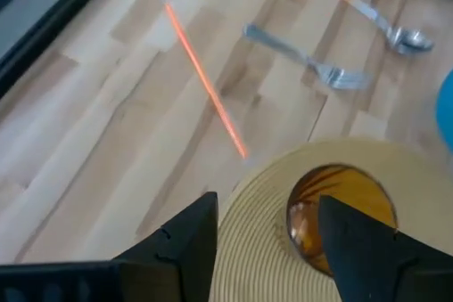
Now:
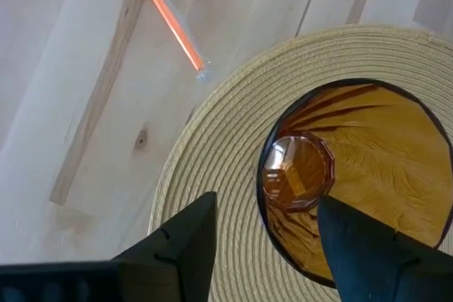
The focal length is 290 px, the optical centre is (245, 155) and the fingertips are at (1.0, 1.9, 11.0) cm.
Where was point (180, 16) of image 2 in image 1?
[236, 124]
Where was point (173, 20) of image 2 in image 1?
[231, 126]
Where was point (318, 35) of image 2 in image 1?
[321, 141]
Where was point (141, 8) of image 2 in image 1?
[212, 117]
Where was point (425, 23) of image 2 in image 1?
[392, 139]
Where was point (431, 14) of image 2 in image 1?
[396, 133]
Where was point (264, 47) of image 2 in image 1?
[286, 147]
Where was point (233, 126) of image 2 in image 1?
[264, 195]
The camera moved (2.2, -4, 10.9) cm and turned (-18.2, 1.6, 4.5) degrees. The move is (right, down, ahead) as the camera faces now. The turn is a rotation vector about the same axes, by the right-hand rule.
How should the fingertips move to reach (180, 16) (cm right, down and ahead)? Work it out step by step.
Same point in image 1: (236, 124)
Lens distortion: small
Corrected for the turn = (236, 124) rotated by (18.2, -1.6, -4.5) degrees = (220, 25)
Shift in x = 220 - 180 = 40 px
Pixels from centre = 220 - 245 = -25 px
Depth = (focal length * move right - pixels from centre * move ahead) / shift = (290 * 2.2 - (-25) * 10.9) / 40 = (638 - (-272.5)) / 40 = 910.5 / 40 = 22.8 cm
Right of the camera ~ -5.1 cm
Down from the camera ~ -11.1 cm
From the fingertips = (right, down, depth) - fingertips = (-5.1, -11.1, 22.8) - (1.0, 1.9, 11.0) = (-6.1, -13.0, 11.8) cm
Between the fingers? no
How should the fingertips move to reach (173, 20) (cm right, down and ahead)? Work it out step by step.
Same point in image 1: (231, 126)
Lens distortion: small
Corrected for the turn = (231, 126) rotated by (18.2, -1.6, -4.5) degrees = (215, 28)
Shift in x = 215 - 173 = 42 px
Pixels from centre = 215 - 245 = -30 px
Depth = (focal length * move right - pixels from centre * move ahead) / shift = (290 * 2.2 - (-30) * 10.9) / 42 = (638 - (-327)) / 42 = 965 / 42 = 23.0 cm
Right of the camera ~ -5.7 cm
Down from the camera ~ -10.9 cm
From the fingertips = (right, down, depth) - fingertips = (-5.7, -10.9, 23.0) - (1.0, 1.9, 11.0) = (-6.7, -12.8, 12.0) cm
Between the fingers? no
